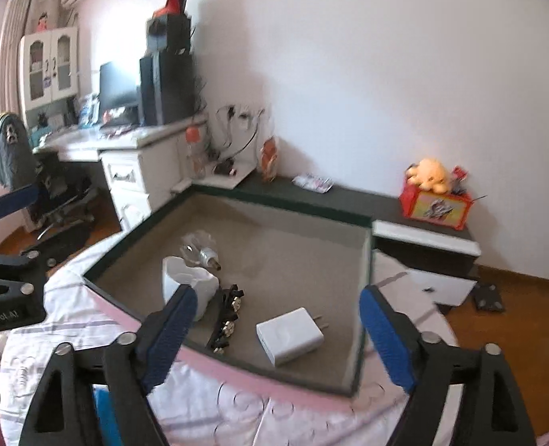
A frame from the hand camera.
Q1. Is the point at (x=128, y=223) further back in the scene than the point at (x=243, y=297)?
A1. yes

Q2. Along the viewing direction, how far away is the point at (x=325, y=17)? Answer in cm. Number only.
A2. 82.6

Q3. From the camera's point of view, is the point at (x=136, y=163) or the point at (x=200, y=313) farther away?
A3. point at (x=136, y=163)

Q4. From where this photo was taken, how far away is the point at (x=346, y=62)? Answer in cm. Number only.
A4. 92.2

